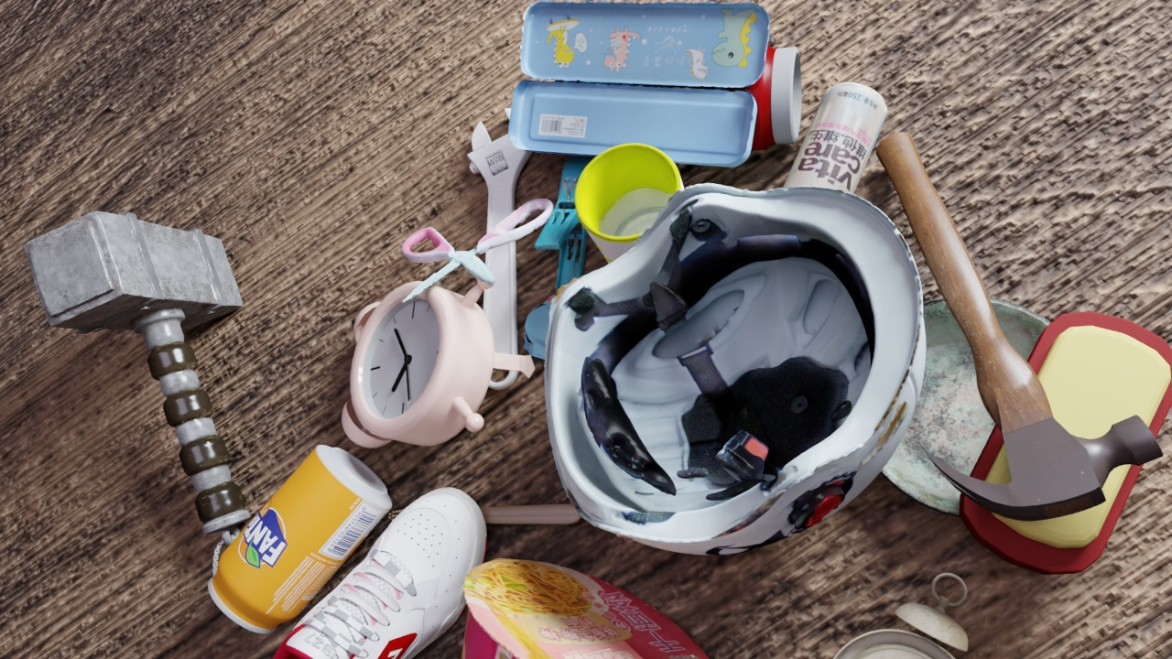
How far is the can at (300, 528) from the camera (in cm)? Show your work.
Opposite edges: (366, 465), (230, 618)
Actual size ≈ 16.7 cm
Size in the image = sqrt((366 - 230)^2 + (618 - 465)^2) = 205 px
Focal length ≈ 840 px
Distance = focal length * actual size / size in the image = 840 * 16.7 / 205 = 68.4 cm
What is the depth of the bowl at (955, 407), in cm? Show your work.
Opposite edges: (996, 298), (903, 492)
Actual size ≈ 15.1 cm
Size in the image = sqrt((996 - 903)^2 + (492 - 298)^2) = 215 px
Distance = focal length * actual size / size in the image = 840 * 15.1 / 215 = 59.0 cm
